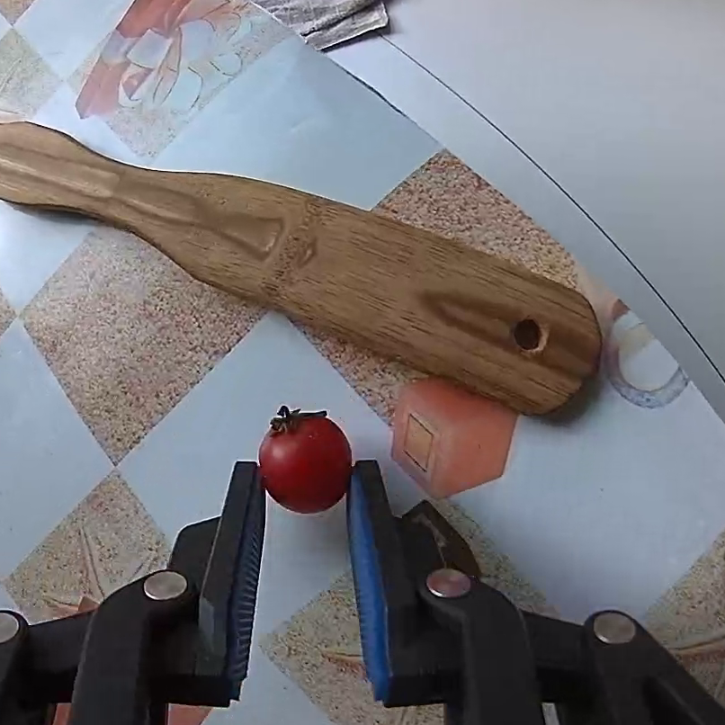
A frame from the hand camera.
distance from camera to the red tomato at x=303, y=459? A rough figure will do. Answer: Approximately 5 inches.
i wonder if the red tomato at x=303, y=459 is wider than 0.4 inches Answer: Yes.
